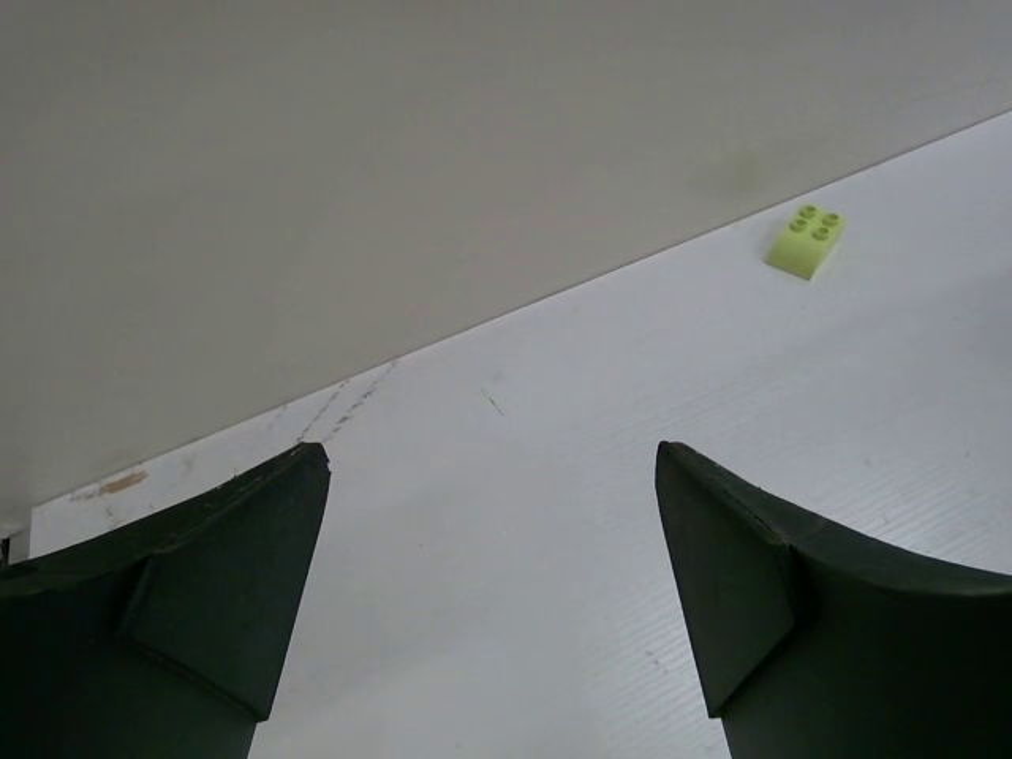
### How long do you think the yellow-green lego @ (x=807, y=241) is, in cm? Round it.
5cm

### depth of the yellow-green lego @ (x=807, y=241)
I need it in cm. Round it.
42cm

### Find the true width of the yellow-green lego @ (x=807, y=241). I need it in cm. Round it.
3cm

